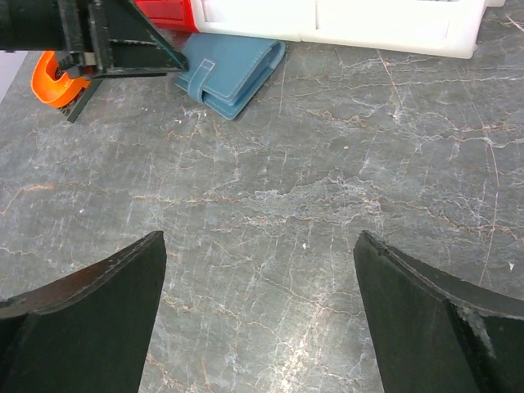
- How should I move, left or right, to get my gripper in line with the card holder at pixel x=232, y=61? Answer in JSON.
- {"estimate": "left"}
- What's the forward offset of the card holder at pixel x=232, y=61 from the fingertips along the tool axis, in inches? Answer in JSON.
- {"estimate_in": 7.9}
